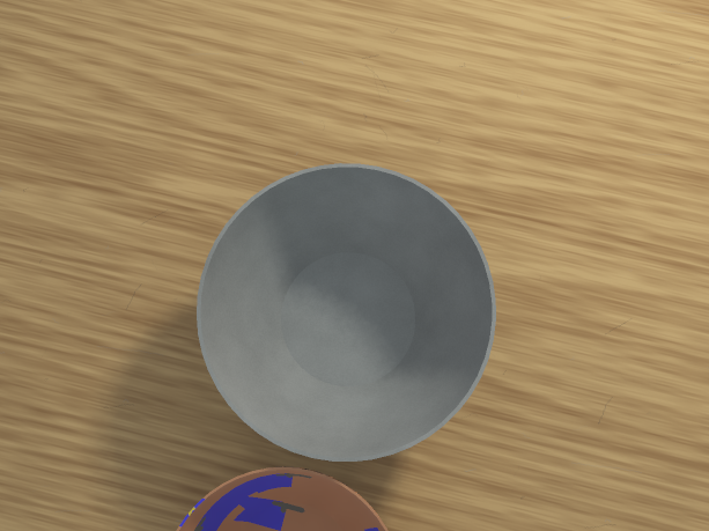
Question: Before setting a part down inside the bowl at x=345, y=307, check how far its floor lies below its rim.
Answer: roughly 0.050 metres

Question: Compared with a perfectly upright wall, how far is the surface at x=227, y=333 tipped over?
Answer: roughly 28 deg

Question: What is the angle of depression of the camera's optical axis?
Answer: roughly 81 deg

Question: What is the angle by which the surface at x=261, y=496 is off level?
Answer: roughly 51 deg

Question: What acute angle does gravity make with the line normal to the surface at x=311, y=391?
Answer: roughly 53 deg

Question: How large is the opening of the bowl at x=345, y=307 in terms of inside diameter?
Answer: roughly 0.122 metres

